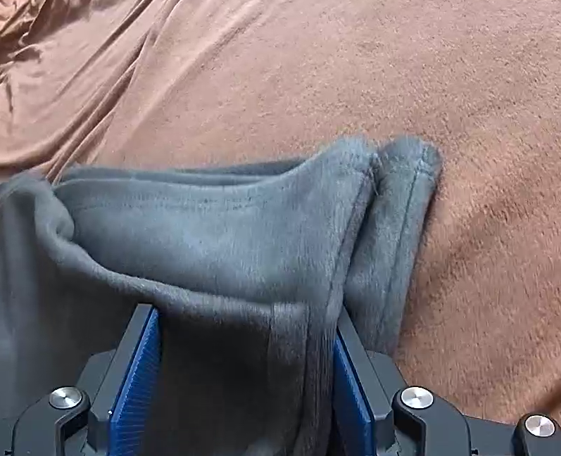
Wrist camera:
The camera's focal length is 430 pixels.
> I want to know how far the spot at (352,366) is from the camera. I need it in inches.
3.9 inches.
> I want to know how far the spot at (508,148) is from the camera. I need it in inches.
5.9 inches.
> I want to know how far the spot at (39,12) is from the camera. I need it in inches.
20.4 inches.
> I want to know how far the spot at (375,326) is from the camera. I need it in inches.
4.8 inches.
